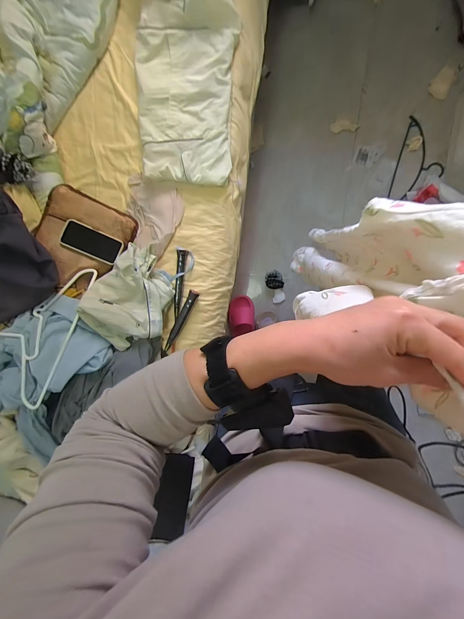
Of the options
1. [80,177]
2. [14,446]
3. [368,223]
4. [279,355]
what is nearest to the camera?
[279,355]

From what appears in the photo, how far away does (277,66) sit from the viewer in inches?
46.15

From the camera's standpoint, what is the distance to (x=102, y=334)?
734 millimetres

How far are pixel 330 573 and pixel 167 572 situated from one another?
3.66 inches

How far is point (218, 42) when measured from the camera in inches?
28.30

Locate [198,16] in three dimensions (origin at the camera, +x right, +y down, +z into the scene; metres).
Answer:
(-0.093, -0.801, 0.707)

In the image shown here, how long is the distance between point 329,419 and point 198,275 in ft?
1.895

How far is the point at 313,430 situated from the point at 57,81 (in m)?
1.150

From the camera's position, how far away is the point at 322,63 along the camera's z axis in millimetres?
1140

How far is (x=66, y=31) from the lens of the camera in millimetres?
773

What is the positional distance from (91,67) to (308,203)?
2.985ft

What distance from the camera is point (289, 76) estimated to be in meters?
1.163

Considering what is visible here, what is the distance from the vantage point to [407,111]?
1.083m

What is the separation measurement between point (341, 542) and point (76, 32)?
1256mm

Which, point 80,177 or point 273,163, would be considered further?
point 273,163

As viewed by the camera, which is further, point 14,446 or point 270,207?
point 270,207

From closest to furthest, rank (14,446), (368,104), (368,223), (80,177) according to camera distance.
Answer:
1. (368,223)
2. (14,446)
3. (80,177)
4. (368,104)

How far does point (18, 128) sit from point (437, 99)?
1.543m

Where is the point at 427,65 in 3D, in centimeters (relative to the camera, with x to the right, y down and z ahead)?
(80.3, -100.0, 105.9)

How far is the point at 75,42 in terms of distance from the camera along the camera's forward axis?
0.761m

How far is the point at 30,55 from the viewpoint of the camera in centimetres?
73.4

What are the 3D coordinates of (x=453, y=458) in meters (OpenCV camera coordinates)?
(1.018, 0.684, 1.185)

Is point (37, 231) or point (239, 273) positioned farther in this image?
point (239, 273)
